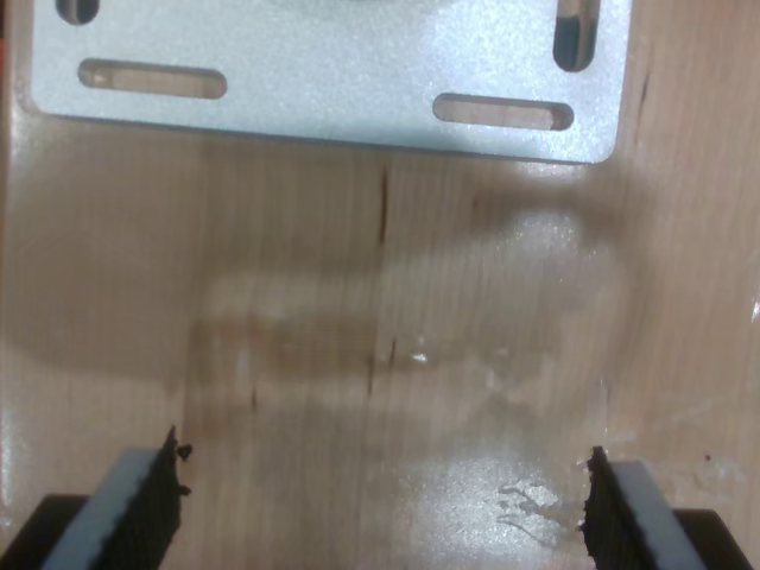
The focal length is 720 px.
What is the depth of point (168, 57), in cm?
15.6
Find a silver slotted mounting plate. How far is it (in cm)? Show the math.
Location: (328, 70)
Edge pixels: (32, 81), (622, 81)
Span in pixels = 622 - 32 = 590 px
Actual span ≈ 12.8 cm
Distance from the camera = focal length * actual span / span in pixels = 720 * 12.8 / 590 = 15.6 cm
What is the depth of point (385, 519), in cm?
18.0
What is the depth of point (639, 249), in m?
0.17
